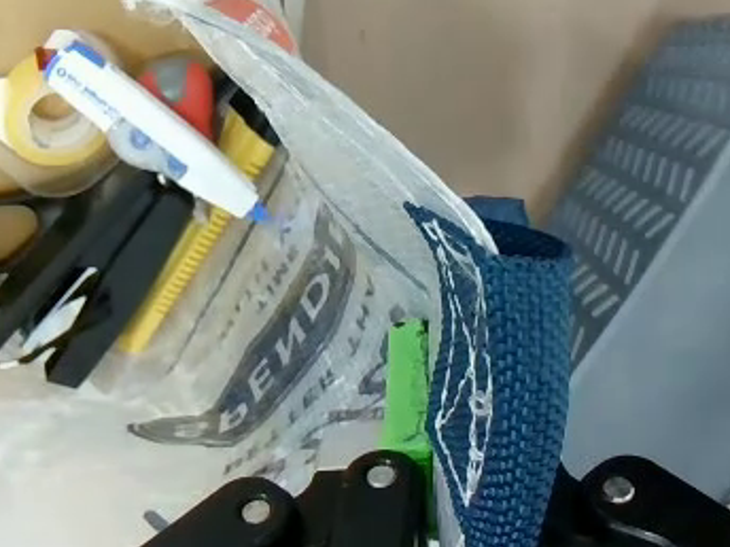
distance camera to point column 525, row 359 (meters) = 0.096
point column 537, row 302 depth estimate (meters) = 0.097
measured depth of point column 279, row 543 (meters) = 0.098
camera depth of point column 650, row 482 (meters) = 0.103
